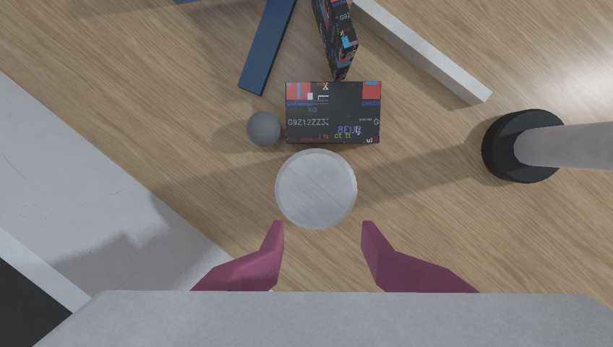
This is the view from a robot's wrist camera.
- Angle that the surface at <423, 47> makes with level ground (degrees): 0
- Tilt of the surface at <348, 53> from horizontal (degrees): 90
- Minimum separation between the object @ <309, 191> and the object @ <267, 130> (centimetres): 3.1
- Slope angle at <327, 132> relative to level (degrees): 0
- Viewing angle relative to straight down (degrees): 6
